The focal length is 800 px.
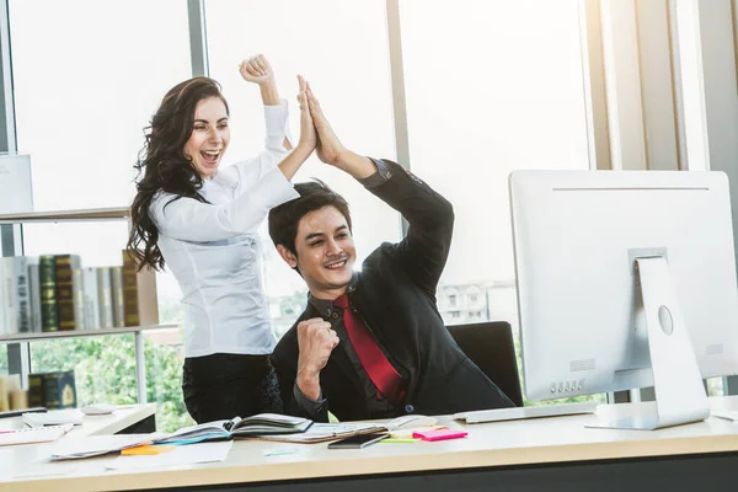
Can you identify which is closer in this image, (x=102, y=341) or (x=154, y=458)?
(x=154, y=458)

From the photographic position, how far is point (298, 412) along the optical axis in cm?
223

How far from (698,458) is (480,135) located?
7.30ft

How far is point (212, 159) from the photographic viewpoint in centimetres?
298

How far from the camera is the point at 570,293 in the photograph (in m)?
1.54

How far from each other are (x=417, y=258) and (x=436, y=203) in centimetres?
20

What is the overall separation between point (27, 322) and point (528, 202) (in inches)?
97.5

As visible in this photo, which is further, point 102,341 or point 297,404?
point 102,341

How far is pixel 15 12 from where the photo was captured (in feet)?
12.3

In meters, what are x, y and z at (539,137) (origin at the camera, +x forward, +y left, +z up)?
(3.49, -0.74, 0.48)

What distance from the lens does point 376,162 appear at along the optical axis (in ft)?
8.30

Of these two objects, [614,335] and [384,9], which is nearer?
[614,335]

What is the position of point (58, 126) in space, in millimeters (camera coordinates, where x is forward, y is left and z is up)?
(3678, 1431, 552)

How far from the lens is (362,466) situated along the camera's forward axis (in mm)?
1377

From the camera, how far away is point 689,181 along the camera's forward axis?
1.67 metres

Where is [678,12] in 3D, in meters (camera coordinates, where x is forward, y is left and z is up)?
(3.06, -1.19, 0.89)

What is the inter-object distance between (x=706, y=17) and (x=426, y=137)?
3.96 feet

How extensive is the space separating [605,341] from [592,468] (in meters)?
0.28

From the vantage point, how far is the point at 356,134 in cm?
350

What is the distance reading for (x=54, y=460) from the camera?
161 cm

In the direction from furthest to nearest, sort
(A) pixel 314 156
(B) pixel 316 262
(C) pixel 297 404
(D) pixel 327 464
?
(A) pixel 314 156 → (B) pixel 316 262 → (C) pixel 297 404 → (D) pixel 327 464

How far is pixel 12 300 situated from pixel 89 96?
1.01 meters

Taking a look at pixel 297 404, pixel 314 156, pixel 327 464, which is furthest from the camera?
pixel 314 156
